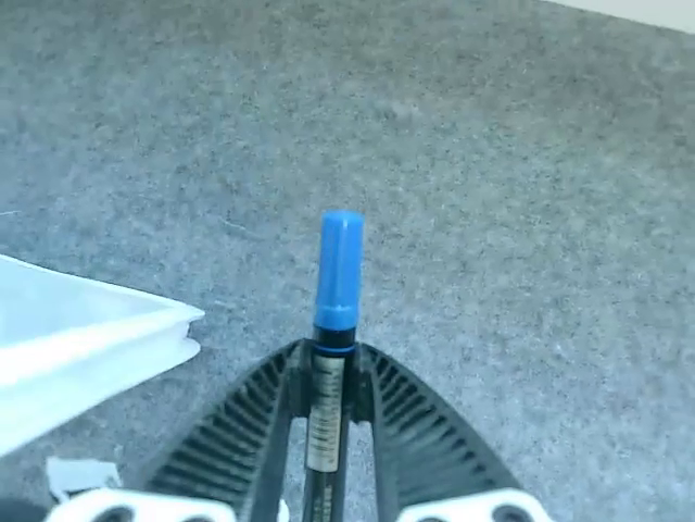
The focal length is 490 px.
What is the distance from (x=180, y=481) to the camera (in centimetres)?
7.9

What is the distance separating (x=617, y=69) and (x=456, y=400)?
234 mm

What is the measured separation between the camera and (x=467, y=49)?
1.039 ft

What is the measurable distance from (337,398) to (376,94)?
22.9cm

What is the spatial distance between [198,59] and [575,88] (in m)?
0.238

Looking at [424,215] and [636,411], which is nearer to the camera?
[636,411]

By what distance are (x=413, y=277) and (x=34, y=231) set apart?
205mm

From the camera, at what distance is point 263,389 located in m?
0.103

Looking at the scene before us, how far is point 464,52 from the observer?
31.6 centimetres

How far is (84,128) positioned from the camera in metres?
0.295

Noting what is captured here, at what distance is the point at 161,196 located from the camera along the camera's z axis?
27.2 cm

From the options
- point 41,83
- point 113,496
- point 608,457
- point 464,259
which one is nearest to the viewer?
point 113,496

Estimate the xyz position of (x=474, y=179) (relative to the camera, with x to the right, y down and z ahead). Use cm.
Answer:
(6.3, -4.5, 27.2)

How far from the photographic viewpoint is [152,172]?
0.918 ft

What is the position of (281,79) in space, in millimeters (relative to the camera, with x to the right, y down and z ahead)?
(-50, -114, 309)

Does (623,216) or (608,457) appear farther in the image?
(623,216)

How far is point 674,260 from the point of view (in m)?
0.249
